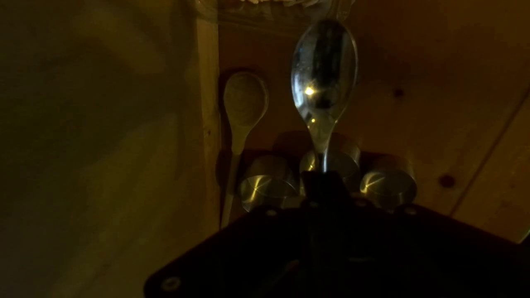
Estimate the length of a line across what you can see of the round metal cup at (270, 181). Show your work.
Actual size ≈ 7.2 cm
Edges: (238, 185), (295, 179)
Size in pixels = √((295 − 238)² + (185 − 179)²) = 57 px
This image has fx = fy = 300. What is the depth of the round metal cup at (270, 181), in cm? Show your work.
Depth = focal length × actual size / size in pixels = 300 × 7.2 / 57 = 37.9 cm
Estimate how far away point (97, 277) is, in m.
0.27
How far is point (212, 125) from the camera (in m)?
0.38
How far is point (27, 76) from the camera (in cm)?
16.3
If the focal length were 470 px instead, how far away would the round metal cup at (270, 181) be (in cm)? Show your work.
Depth = focal length × actual size / size in pixels = 470 × 7.2 / 57 = 59.4 cm
